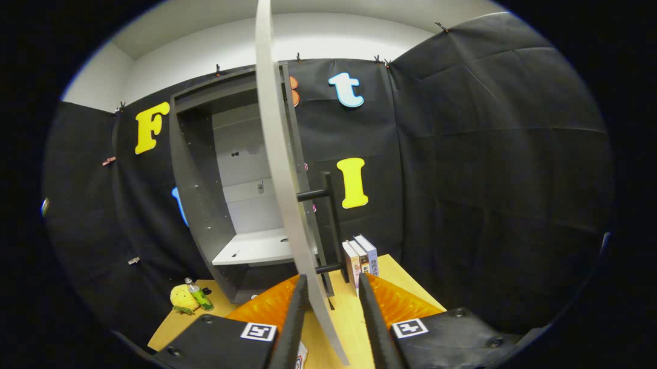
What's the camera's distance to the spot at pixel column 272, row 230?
75.2 centimeters
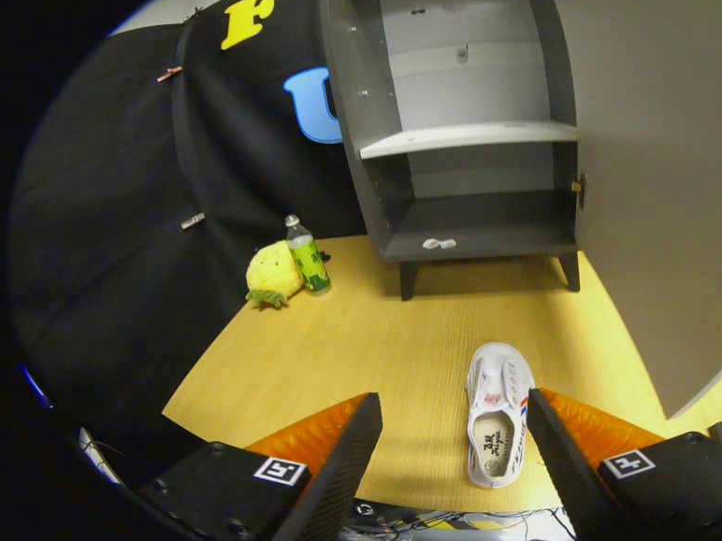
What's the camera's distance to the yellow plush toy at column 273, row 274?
71.4 centimeters
